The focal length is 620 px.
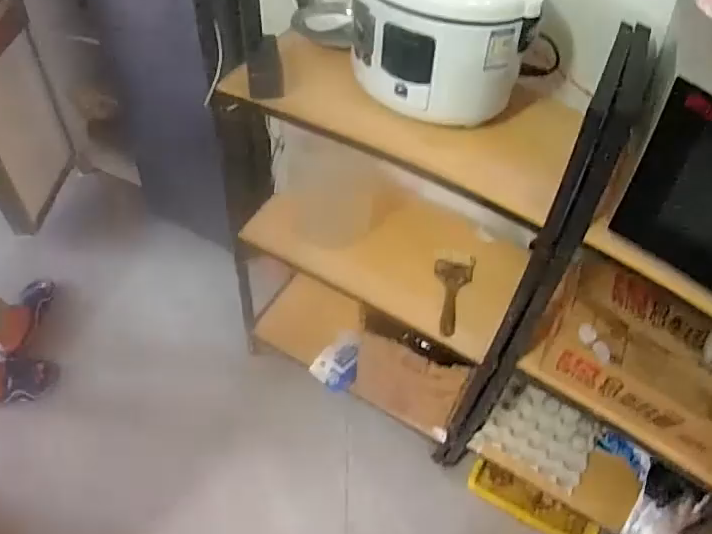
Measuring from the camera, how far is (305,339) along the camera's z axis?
1554mm

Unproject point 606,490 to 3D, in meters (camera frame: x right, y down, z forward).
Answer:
(0.636, 0.502, 1.348)

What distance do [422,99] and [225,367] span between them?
3.159 feet

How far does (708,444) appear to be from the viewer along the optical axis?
936 millimetres

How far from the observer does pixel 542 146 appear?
36.97 inches

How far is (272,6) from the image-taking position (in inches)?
42.43

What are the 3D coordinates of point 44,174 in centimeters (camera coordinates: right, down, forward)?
(-94.9, -32.0, 174.0)

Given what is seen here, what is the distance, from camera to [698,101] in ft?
1.968

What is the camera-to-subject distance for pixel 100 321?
1.614 m

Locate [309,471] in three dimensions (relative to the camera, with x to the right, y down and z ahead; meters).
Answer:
(-0.106, 0.498, 1.450)

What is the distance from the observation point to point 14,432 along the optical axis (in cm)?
139.8

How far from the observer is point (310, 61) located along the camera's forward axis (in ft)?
3.300

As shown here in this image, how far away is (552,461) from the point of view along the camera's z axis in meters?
1.365
